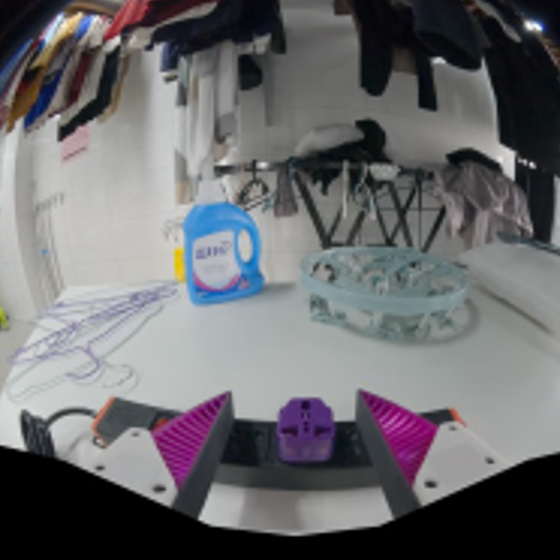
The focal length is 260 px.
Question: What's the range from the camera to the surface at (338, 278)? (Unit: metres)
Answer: I'd estimate 0.496 m.

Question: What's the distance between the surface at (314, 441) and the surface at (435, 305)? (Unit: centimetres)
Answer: My estimate is 27.4 cm.

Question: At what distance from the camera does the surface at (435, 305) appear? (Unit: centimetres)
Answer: Maybe 31.6 cm.

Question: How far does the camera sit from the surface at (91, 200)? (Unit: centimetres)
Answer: I'd say 155.5 cm.

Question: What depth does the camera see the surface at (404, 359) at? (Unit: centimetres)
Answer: About 30.9 cm from the camera.

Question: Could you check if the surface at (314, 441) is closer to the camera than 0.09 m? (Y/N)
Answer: N

